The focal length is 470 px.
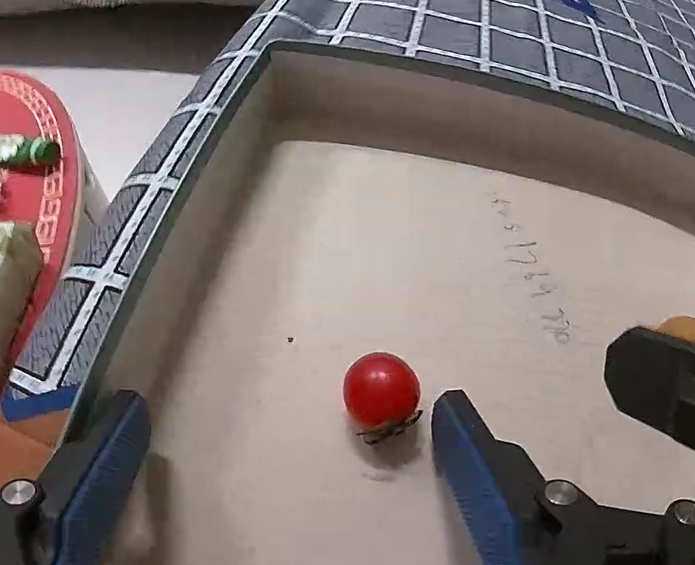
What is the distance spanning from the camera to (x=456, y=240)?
0.524 feet

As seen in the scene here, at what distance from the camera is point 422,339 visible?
0.141 meters

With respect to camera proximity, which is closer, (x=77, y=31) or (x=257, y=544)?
(x=257, y=544)

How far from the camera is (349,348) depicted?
139mm

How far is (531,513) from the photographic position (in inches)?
2.79

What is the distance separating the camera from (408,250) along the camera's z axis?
0.157 meters

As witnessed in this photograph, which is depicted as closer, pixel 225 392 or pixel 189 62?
pixel 225 392

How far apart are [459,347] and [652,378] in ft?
0.220

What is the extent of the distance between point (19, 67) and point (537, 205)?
155.6 centimetres

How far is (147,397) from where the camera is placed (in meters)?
0.125

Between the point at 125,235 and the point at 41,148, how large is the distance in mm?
386

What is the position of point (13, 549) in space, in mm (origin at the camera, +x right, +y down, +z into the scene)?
(-50, 43, 52)

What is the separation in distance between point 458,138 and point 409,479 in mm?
126

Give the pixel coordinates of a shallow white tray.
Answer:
(440, 239)

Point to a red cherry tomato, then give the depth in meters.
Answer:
(380, 387), 0.116 meters

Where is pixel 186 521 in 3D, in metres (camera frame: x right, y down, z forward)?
(-0.042, 0.065, 0.112)

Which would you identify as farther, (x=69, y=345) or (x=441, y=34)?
(x=441, y=34)

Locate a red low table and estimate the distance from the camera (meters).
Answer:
(9, 208), 0.396 meters

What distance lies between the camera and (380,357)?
120 mm

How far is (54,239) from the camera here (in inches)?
14.96

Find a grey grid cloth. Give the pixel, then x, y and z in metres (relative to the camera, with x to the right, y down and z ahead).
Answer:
(517, 8), at (0.115, -0.174, 0.256)
